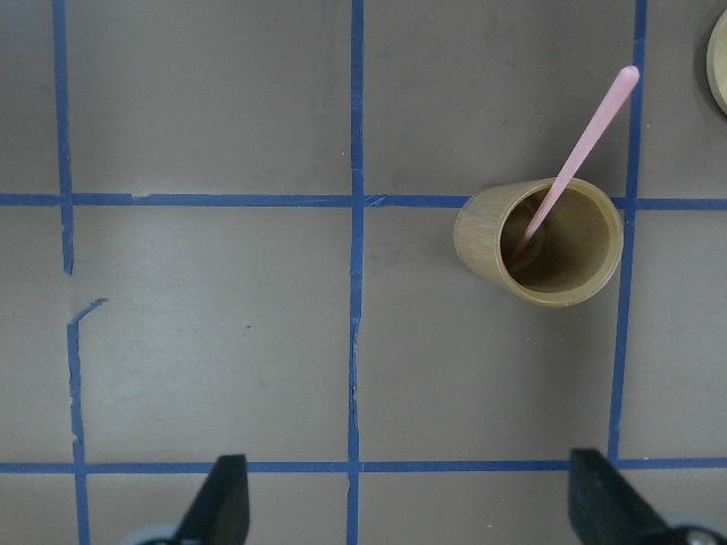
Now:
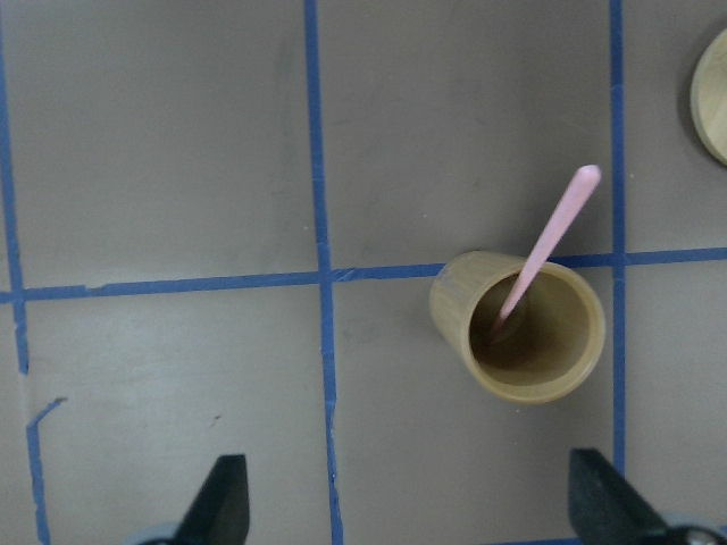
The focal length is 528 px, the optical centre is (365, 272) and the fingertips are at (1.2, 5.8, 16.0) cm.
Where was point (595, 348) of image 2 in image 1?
[613, 261]
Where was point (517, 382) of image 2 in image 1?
[541, 290]
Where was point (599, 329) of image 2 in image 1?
[617, 244]
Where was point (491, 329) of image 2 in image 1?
[515, 253]
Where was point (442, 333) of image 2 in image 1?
[464, 260]
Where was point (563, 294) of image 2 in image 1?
[586, 213]
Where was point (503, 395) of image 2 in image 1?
[530, 298]
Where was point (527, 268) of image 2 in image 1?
[559, 179]
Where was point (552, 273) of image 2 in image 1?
[579, 189]
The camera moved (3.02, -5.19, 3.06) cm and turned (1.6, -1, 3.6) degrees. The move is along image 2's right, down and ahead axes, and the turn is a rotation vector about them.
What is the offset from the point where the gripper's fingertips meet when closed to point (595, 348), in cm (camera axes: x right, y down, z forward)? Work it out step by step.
Same point in image 1: (613, 261)
Lens distortion: small
With the camera's turn undone = (613, 261) rotated by (-1.6, 1, -3.6) degrees = (623, 260)
Parallax in y = 260 - 348 = -88 px
Pixels from centre = 260 - 272 = -12 px
Depth = (focal length * move down - pixels from centre * move ahead) / parallax = (528 * (-5.19) - (-12) * 3.06) / (-88) = (-2740.32 - (-36.72)) / (-88) = -2703.6 / (-88) = 30.7 cm
Right of the camera = (x - centre x) * depth / focal length = (595 - 365) * 30.7 / 528 = 13.4 cm
Down from the camera = (y - centre y) * depth / focal length = (348 - 272) * 30.7 / 528 = 4.4 cm
From the fingertips = (right, down, depth) - fingertips = (13.4, 4.4, 30.7) - (1.2, 5.8, 16.0) = (12.2, -1.4, 14.7) cm
Between the fingers? no
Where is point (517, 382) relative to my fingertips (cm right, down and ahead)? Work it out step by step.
Same point in image 1: (541, 290)
Lens distortion: small
With the camera's turn undone = (541, 290) rotated by (-1.6, 1, -3.6) degrees = (553, 293)
Parallax in y = 293 - 382 = -89 px
Pixels from centre = 293 - 272 = 21 px
Depth = (focal length * move down - pixels from centre * move ahead) / parallax = (528 * (-5.19) - 21 * 3.06) / (-89) = (-2740.32 - 64.26) / (-89) = -2804.58 / (-89) = 31.5 cm
Right of the camera = (x - centre x) * depth / focal length = (517 - 365) * 31.5 / 528 = 9.1 cm
Down from the camera = (y - centre y) * depth / focal length = (382 - 272) * 31.5 / 528 = 6.6 cm
From the fingertips = (right, down, depth) - fingertips = (9.1, 6.6, 31.5) - (1.2, 5.8, 16.0) = (7.9, 0.8, 15.5) cm
Between the fingers? no
